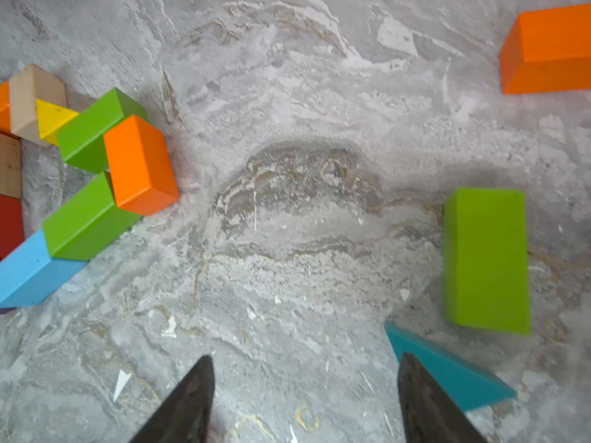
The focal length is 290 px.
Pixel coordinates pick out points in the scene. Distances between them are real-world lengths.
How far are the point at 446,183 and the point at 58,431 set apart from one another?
0.304 metres

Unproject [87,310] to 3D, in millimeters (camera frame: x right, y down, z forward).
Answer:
(-157, 62, 233)

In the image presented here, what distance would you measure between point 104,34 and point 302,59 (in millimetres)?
219

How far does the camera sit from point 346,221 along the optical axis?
183 mm

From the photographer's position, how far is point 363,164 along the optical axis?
186 millimetres

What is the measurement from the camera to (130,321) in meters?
0.219

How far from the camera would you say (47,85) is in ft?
0.900

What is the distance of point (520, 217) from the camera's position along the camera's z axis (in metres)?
0.129

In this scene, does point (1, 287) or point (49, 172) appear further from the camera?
point (49, 172)

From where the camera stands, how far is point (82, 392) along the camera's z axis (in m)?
0.220

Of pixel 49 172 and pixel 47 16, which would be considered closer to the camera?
pixel 49 172

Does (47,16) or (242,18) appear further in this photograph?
(47,16)

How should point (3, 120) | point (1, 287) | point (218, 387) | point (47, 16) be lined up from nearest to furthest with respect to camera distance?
point (218, 387) → point (1, 287) → point (3, 120) → point (47, 16)

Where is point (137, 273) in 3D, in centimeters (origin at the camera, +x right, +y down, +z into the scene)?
(-11.6, 3.5, 22.5)

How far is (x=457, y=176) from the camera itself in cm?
16.7

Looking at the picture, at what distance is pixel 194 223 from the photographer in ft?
0.714

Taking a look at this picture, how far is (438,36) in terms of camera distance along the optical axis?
7.31 inches

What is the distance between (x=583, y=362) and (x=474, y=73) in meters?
0.156

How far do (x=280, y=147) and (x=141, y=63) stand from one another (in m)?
0.167

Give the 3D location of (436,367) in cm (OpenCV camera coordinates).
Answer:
(6.2, 5.9, 12.8)

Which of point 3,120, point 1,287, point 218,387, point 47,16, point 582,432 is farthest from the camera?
point 47,16

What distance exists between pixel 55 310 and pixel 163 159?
142mm

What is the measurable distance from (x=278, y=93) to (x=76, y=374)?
0.241 meters
